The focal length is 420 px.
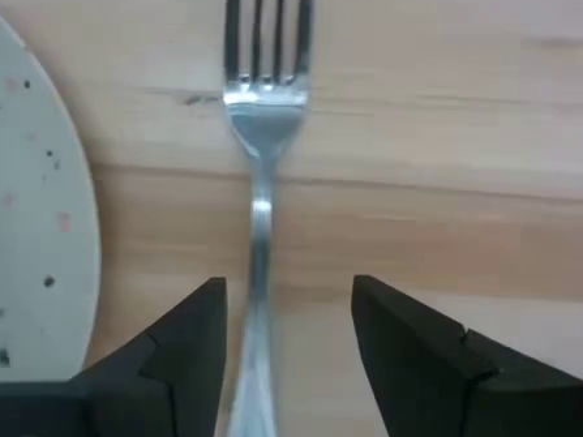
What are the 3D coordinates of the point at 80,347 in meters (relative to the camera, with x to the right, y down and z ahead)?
(-0.067, 0.041, 0.129)

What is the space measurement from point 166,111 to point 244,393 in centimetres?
9.6

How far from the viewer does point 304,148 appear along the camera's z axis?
0.141 meters

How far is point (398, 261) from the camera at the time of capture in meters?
0.146

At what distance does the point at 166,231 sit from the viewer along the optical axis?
0.136 m

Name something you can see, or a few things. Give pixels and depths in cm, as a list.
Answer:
- fork (262, 179): 13.7 cm

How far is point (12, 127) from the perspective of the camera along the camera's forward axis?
0.126 meters

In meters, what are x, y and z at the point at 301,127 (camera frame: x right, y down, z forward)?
(0.003, -0.030, 0.141)

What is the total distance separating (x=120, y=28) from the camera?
0.134 m

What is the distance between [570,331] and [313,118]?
113mm

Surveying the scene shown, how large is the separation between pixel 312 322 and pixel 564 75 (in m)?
0.118

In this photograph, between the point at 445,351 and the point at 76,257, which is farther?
the point at 76,257

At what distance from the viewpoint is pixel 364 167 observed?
0.472 feet

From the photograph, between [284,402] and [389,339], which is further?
[284,402]

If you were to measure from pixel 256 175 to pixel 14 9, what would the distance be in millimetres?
97

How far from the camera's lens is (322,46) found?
141 millimetres

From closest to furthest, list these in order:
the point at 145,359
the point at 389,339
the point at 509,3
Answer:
the point at 145,359
the point at 389,339
the point at 509,3

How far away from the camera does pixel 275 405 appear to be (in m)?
0.142
